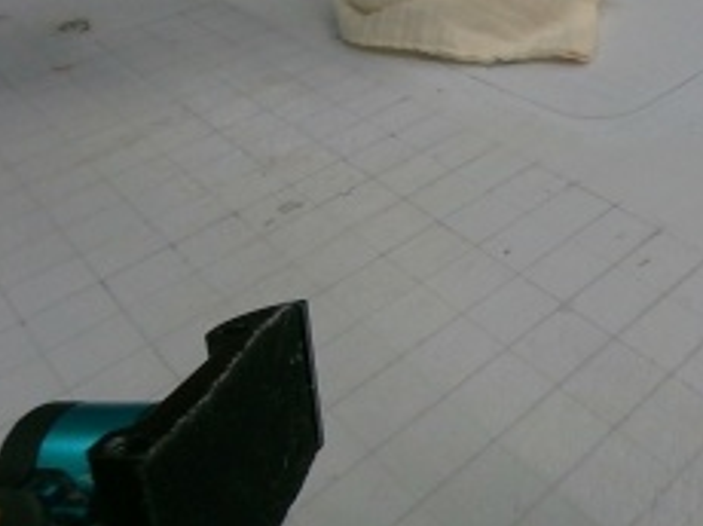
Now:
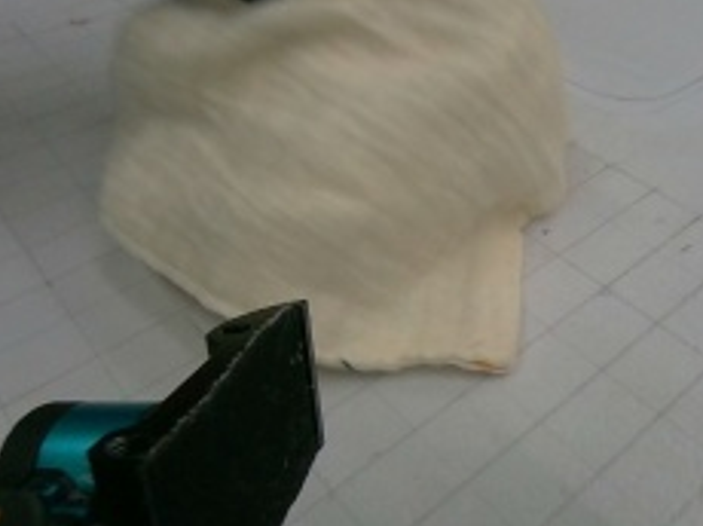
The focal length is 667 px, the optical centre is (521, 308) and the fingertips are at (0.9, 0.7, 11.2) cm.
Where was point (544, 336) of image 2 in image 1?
[501, 355]
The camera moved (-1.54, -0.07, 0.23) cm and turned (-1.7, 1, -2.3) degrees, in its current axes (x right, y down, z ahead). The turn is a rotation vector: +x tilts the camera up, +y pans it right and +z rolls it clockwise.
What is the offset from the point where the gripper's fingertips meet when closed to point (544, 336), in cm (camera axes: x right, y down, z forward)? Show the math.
Same point in image 1: (501, 355)
Lens distortion: small
With the camera's turn undone = (501, 355) rotated by (1.7, -1, 2.3) degrees = (488, 334)
Disparity in x = 488 - 544 = -56 px
Pixels from centre = 488 - 521 = -33 px
Depth = (focal length * move right - pixels from centre * move ahead) / disparity = (667 * (-1.54) - (-33) * 0.23) / (-56) = (-1027.18 - (-7.59)) / (-56) = -1019.59 / (-56) = 18.2 cm
Right of the camera = (x - centre x) * depth / focal length = (544 - 521) * 18.2 / 667 = 0.6 cm
Down from the camera = (y - centre y) * depth / focal length = (336 - 308) * 18.2 / 667 = 0.8 cm
From the fingertips = (right, down, depth) - fingertips = (0.6, 0.8, 18.2) - (0.9, 0.7, 11.2) = (-0.3, 0.1, 7.0) cm
Between the fingers? no
